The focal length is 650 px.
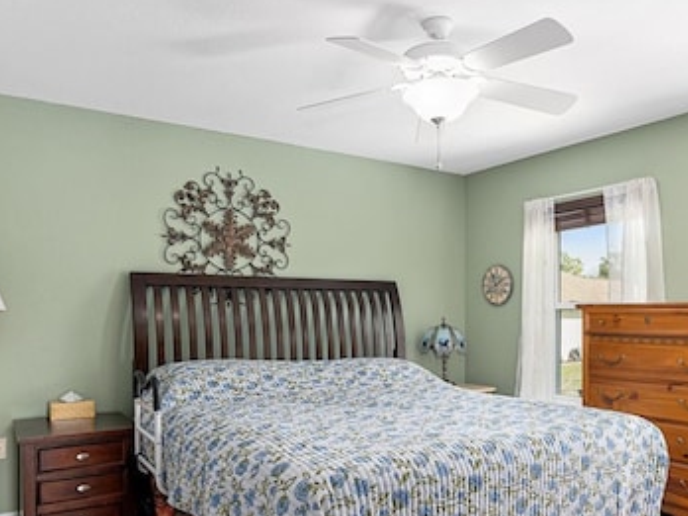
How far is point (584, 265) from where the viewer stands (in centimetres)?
475

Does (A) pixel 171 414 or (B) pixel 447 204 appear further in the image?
(B) pixel 447 204

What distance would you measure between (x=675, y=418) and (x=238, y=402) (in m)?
2.45

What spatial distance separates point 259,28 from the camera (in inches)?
117

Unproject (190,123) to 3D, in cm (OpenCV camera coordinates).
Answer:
(-99, -86, 433)

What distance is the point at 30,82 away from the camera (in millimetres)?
3640

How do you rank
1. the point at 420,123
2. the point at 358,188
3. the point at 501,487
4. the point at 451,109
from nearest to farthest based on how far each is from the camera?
the point at 501,487, the point at 451,109, the point at 420,123, the point at 358,188

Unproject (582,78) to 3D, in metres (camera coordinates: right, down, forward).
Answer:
(1.26, -0.94, 3.50)

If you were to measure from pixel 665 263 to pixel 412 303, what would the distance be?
6.39 ft

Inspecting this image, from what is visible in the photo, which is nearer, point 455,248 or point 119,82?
point 119,82

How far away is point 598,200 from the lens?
4.62 m

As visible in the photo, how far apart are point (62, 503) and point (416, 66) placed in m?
2.71

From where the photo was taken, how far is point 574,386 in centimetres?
479

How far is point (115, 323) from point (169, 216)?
2.50 feet

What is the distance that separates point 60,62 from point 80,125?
28.8 inches

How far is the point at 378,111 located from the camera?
4.07 meters

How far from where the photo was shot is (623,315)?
12.6ft

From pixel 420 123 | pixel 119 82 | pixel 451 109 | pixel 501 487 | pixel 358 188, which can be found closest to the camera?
pixel 501 487

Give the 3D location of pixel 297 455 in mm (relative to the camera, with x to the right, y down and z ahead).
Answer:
(-164, 702, 2252)

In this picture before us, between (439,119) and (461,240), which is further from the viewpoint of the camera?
(461,240)

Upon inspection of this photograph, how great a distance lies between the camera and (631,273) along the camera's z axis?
14.0ft

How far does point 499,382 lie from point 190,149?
300 cm

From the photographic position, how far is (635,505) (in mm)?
2812
